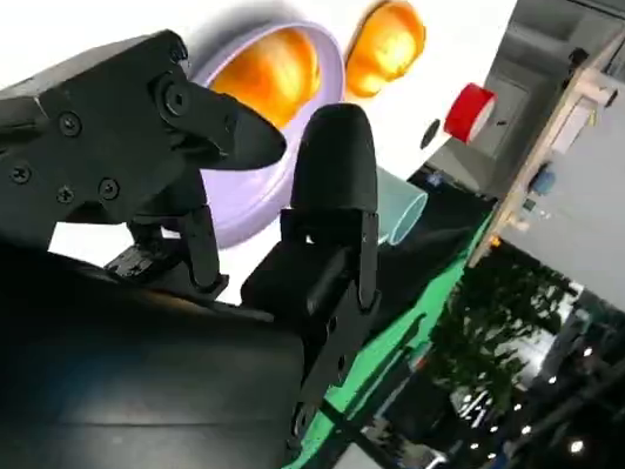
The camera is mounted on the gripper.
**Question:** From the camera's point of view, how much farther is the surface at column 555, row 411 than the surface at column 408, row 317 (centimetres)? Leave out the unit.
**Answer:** 392.4

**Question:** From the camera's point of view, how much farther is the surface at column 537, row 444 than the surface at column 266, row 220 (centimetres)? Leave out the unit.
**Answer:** 462.0

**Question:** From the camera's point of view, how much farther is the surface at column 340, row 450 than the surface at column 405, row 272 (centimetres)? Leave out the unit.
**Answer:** 23.8

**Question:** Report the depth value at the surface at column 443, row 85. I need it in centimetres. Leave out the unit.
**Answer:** 68.6

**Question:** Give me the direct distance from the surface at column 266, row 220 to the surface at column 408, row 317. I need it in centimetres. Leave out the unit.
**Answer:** 72.2

